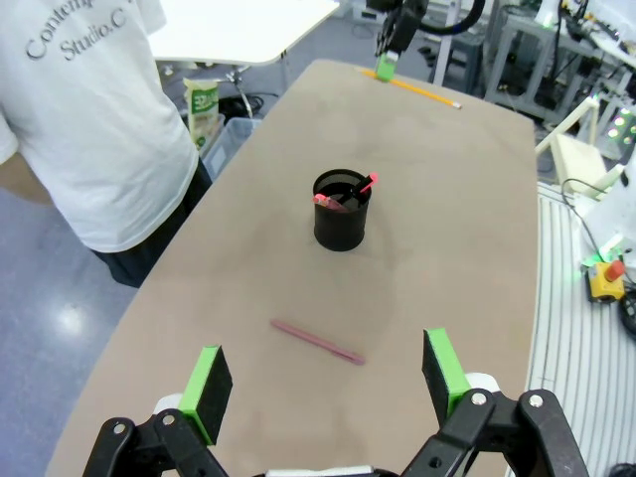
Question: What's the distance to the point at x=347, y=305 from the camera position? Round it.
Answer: The depth is 51 centimetres.

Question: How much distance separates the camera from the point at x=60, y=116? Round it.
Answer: Approximately 42 centimetres.

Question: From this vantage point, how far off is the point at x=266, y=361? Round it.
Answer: 47 centimetres, roughly.

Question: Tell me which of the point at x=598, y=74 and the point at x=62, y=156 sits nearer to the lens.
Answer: The point at x=62, y=156 sits closer.

